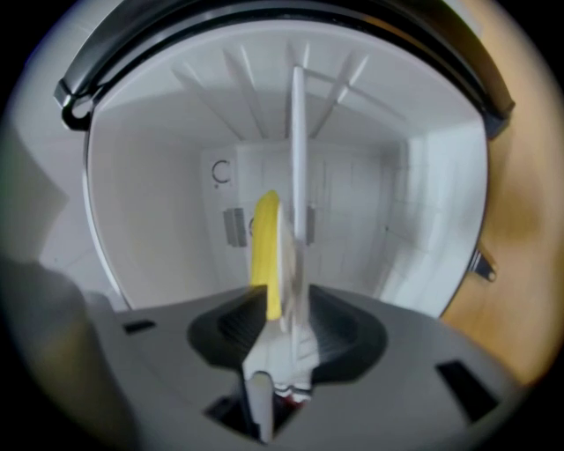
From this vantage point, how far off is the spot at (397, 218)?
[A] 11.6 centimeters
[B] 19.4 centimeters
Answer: B
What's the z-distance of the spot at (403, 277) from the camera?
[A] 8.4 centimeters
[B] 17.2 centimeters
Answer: B
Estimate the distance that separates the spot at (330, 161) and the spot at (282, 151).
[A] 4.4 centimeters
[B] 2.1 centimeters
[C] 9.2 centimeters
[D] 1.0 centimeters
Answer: C
